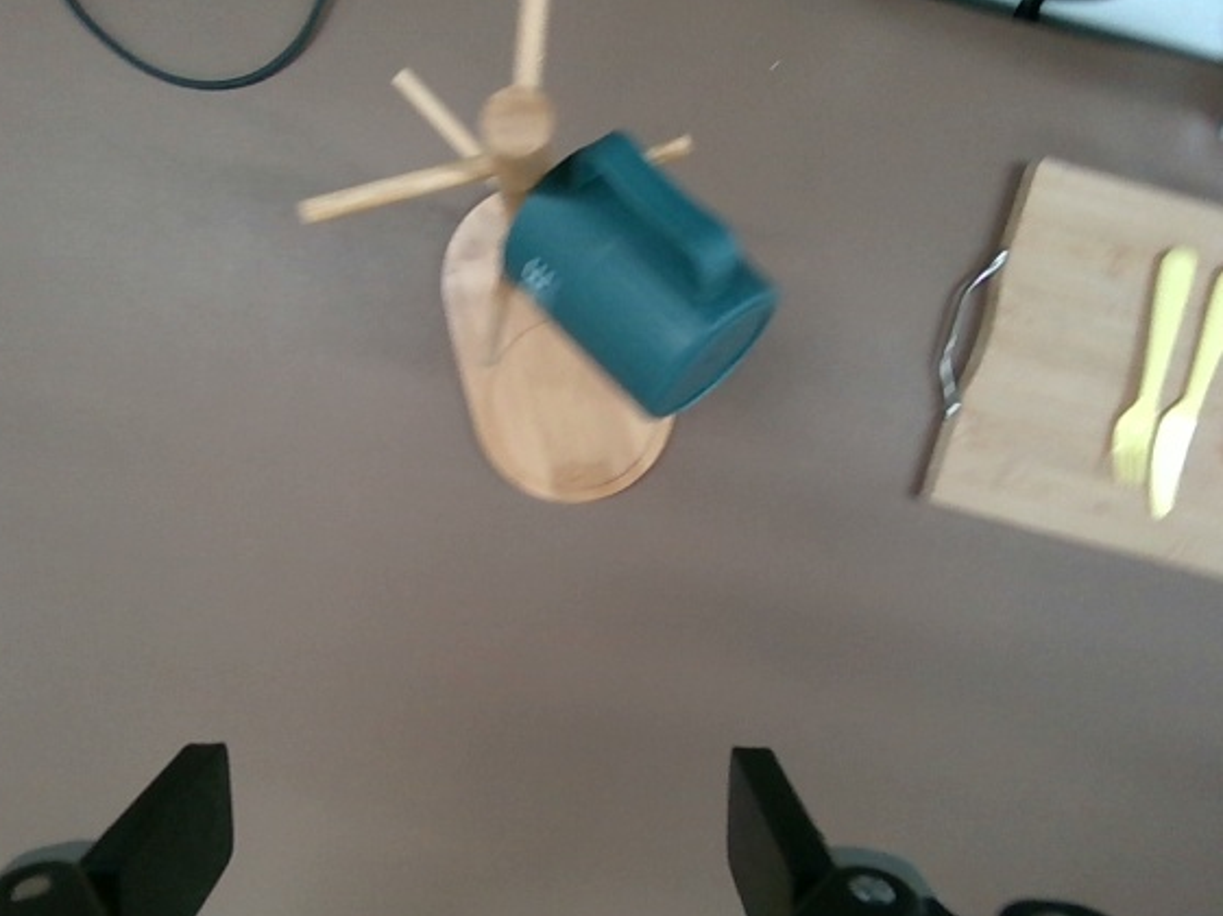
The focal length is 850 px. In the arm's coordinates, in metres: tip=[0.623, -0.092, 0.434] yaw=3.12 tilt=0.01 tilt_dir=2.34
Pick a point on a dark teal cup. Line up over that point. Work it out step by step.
Dark teal cup: pixel (644, 278)
Going straight down, the gripper lands at: (512, 505)
Offset right in the image ≈ 0.056 m
Offset up in the image ≈ 0.121 m
Image right, in the arm's axes = (cos(yaw), sin(yaw)) = (cos(3.12), sin(3.12)) = (-1.000, 0.022)
Image up, in the arm's axes = (-sin(yaw), cos(yaw)) = (-0.022, -1.000)
Move = offset right * image right + offset up * image up = 0.056 * (-1.000, 0.022) + 0.121 * (-0.022, -1.000) = (-0.059, -0.120) m
New position = tip + move = (0.623, -0.092) + (-0.059, -0.120) = (0.564, -0.212) m
Length of the move = sqrt((-0.059)^2 + (-0.120)^2) = 0.134 m
Lined up before the move (within 0.02 m)? 0.134 >= 0.02, so no
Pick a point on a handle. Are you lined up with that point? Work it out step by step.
Handle: pixel (609, 162)
Going straight down, the gripper lands at: (512, 505)
Offset right in the image ≈ 0.043 m
Offset up in the image ≈ 0.164 m
Image right, in the arm's axes = (cos(yaw), sin(yaw)) = (cos(3.12), sin(3.12)) = (-1.000, 0.022)
Image up, in the arm's axes = (-sin(yaw), cos(yaw)) = (-0.022, -1.000)
Move = offset right * image right + offset up * image up = 0.043 * (-1.000, 0.022) + 0.164 * (-0.022, -1.000) = (-0.047, -0.163) m
New position = tip + move = (0.623, -0.092) + (-0.047, -0.163) = (0.576, -0.255) m
Length of the move = sqrt((-0.047)^2 + (-0.163)^2) = 0.170 m
Lined up (within 0.02 m)? 0.170 >= 0.02, so no
